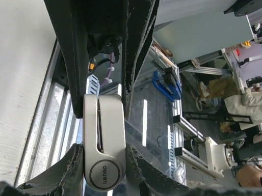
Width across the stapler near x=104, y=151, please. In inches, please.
1.1 in
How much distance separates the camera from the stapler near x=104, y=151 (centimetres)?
13.0 cm
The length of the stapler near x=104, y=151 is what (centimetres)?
6.4 cm
